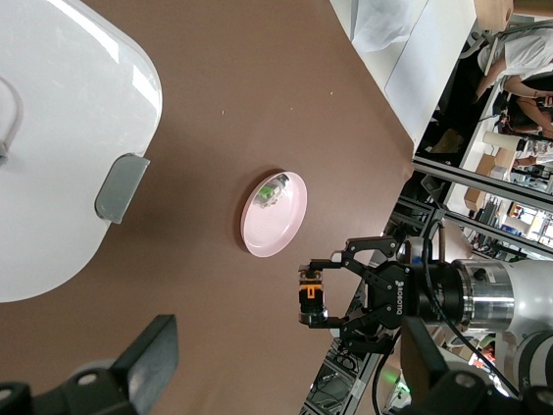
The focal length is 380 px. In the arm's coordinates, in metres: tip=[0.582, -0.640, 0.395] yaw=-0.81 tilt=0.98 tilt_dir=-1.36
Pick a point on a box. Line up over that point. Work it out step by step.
Box: pixel (56, 149)
Going straight down, the gripper lands at: (54, 179)
Offset right in the image ~ 0.009 m
Offset up in the image ~ 0.021 m
Image right, in the arm's axes = (cos(yaw), sin(yaw)) = (cos(-0.81), sin(-0.81)) = (0.689, -0.724)
Image up, in the arm's axes = (-sin(yaw), cos(yaw)) = (0.724, 0.689)
Move = offset right * image right + offset up * image up = 0.009 * (0.689, -0.724) + 0.021 * (0.724, 0.689) = (0.021, 0.008) m
Target = tip + move = (0.582, -0.640) + (0.021, 0.008) = (0.603, -0.632) m
Length of the move = sqrt(0.021**2 + 0.008**2) = 0.022 m
Already lined up (within 0.02 m)? 0.022 >= 0.02, so no
